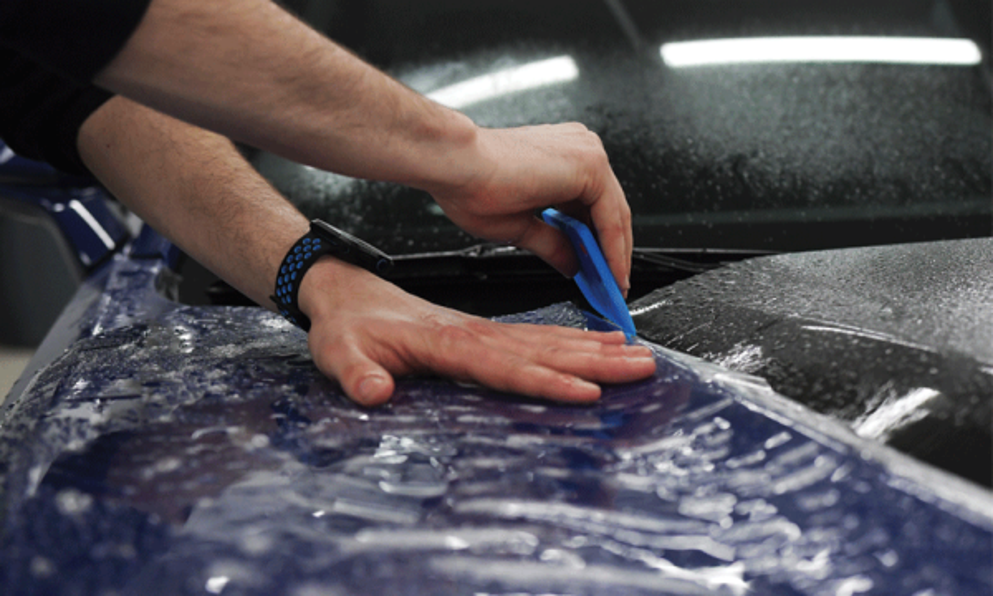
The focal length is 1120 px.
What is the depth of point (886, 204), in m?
0.774
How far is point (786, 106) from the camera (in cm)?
81.2
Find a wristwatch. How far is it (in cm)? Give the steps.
Location: (311, 254)
Opposite edges: (270, 297), (361, 240)
Size in the image = sqrt((361 - 270)**2 + (297 - 240)**2) = 107 px
True size ~ 5.8 cm
Depth = focal length * true size / size in the image = 1120 * 5.8 / 107 = 60.7 cm
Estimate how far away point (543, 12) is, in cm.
85.2
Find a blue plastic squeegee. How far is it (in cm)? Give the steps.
Location: (593, 272)
Opposite edges: (553, 209), (631, 338)
Size in the image = sqrt((631 - 553)**2 + (338 - 209)**2) = 151 px
True size ~ 8.2 cm
Depth = focal length * true size / size in the image = 1120 * 8.2 / 151 = 60.8 cm
